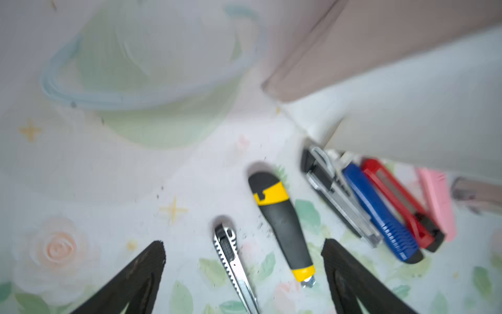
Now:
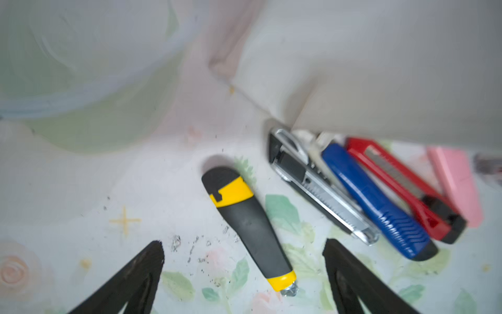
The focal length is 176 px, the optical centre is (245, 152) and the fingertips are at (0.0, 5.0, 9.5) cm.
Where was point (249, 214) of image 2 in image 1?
[284, 213]
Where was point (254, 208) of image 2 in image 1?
[288, 209]
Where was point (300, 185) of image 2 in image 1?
[326, 193]
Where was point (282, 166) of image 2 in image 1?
[315, 176]
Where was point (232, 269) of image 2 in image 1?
[261, 261]
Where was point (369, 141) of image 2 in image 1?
[379, 165]
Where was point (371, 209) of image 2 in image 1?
[376, 219]
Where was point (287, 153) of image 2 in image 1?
[319, 167]
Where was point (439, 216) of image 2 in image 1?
[426, 229]
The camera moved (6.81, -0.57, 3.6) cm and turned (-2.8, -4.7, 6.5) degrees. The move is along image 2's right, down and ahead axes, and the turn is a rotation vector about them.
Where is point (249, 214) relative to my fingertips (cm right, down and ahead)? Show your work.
Same point in image 1: (284, 213)
Lens distortion: small
With the camera's turn undone = (284, 213) rotated by (2.8, 4.7, -6.5) degrees = (305, 199)
Disparity in x = 305 - 249 = 56 px
Pixels from centre = 305 - 245 = 60 px
Depth = (focal length * move right - pixels from centre * move ahead) / disparity = (176 * 6.81 - 60 * 3.6) / 56 = (1198.56 - 216) / 56 = 982.56 / 56 = 17.5 cm
Right of the camera ~ 0.4 cm
Down from the camera ~ 5.8 cm
From the fingertips = (right, down, depth) - fingertips = (0.4, 5.8, 17.5) - (0.0, 5.0, 9.5) = (0.4, 0.8, 8.0) cm
Between the fingers? no
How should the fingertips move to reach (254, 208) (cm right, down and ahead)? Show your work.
Same point in image 1: (288, 209)
Lens distortion: small
With the camera's turn undone = (288, 209) rotated by (2.8, 4.7, -6.5) degrees = (309, 195)
Disparity in x = 309 - 254 = 55 px
Pixels from centre = 309 - 245 = 64 px
Depth = (focal length * move right - pixels from centre * move ahead) / disparity = (176 * 6.81 - 64 * 3.6) / 55 = (1198.56 - 230.4) / 55 = 968.16 / 55 = 17.6 cm
Right of the camera ~ 0.8 cm
Down from the camera ~ 5.3 cm
From the fingertips = (right, down, depth) - fingertips = (0.8, 5.3, 17.6) - (0.0, 5.0, 9.5) = (0.8, 0.3, 8.1) cm
Between the fingers? no
